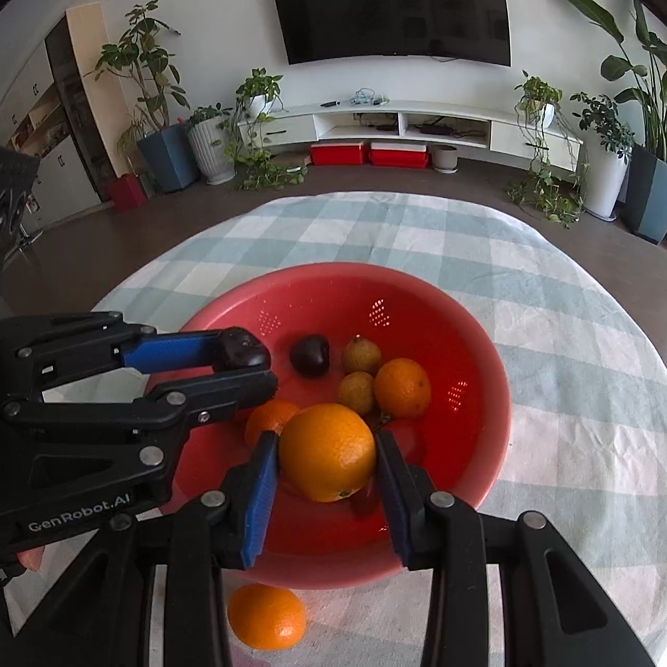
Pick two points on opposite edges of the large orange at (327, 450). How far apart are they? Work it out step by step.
Actual span ≈ 3.7 cm
Opposite edges: (323, 403), (332, 502)
Span in pixels = √((332 - 323)² + (502 - 403)²) = 99 px
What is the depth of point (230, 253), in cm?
35.0
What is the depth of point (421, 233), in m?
0.325
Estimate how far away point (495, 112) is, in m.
1.203
